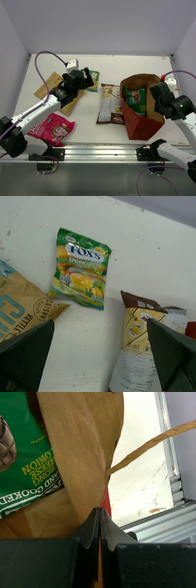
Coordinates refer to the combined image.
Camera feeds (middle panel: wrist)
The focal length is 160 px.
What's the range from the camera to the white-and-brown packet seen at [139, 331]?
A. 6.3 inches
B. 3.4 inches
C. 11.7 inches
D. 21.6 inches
C
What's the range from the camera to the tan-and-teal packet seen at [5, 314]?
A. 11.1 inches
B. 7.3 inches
A
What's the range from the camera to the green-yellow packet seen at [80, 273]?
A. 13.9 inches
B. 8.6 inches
A
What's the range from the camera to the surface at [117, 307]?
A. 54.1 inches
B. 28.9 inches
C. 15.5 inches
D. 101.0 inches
C
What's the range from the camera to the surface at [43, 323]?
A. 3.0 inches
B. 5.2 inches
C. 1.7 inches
B
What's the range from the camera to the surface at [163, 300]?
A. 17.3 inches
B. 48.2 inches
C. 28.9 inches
A
